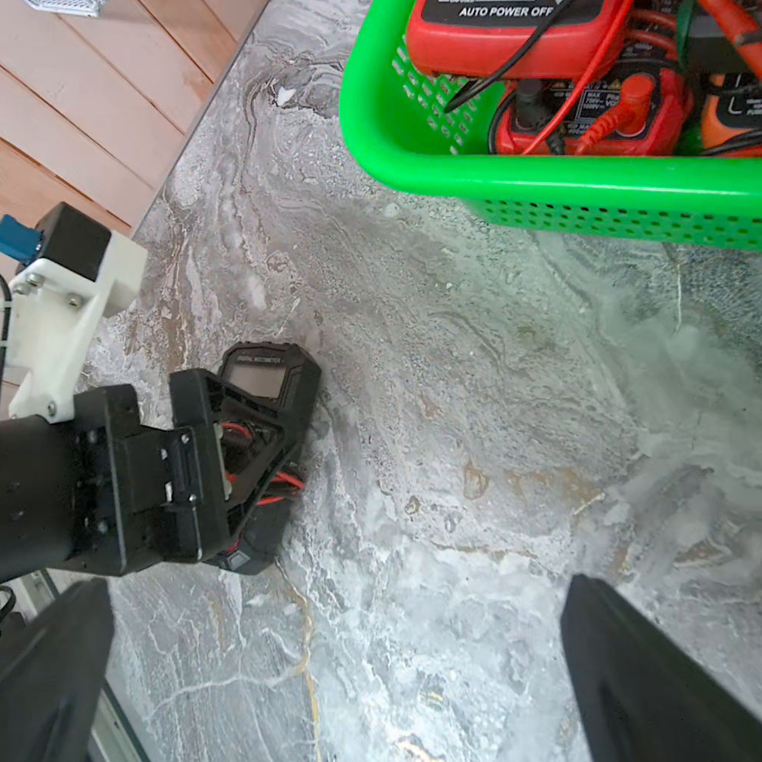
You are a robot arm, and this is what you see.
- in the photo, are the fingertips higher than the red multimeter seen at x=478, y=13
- no
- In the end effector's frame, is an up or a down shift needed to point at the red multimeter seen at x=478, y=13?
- up
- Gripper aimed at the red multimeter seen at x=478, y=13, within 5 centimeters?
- no
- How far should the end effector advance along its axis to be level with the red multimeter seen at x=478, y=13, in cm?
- 17.8 centimeters
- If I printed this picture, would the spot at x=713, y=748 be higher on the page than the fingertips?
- no
